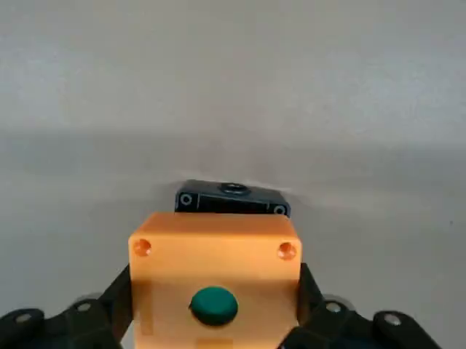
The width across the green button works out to 20 mm.
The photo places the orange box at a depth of 125 mm.
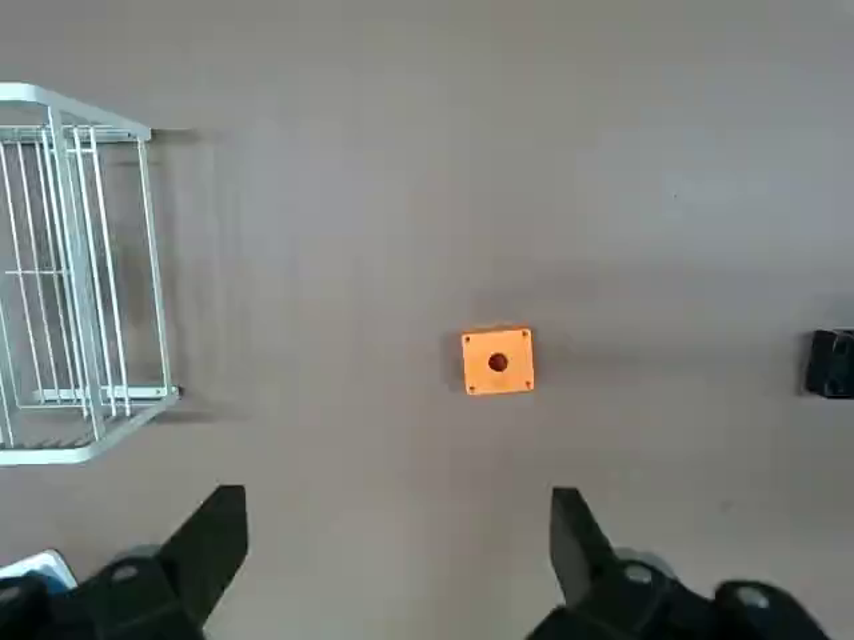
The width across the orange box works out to 78 mm.
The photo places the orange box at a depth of 588 mm.
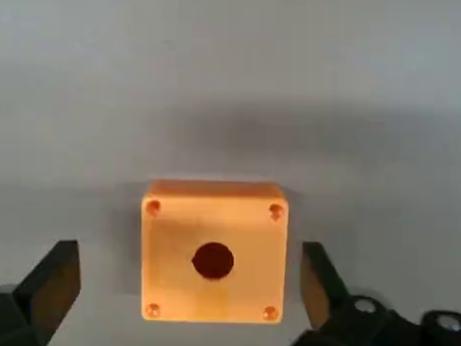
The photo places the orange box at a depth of 204 mm.
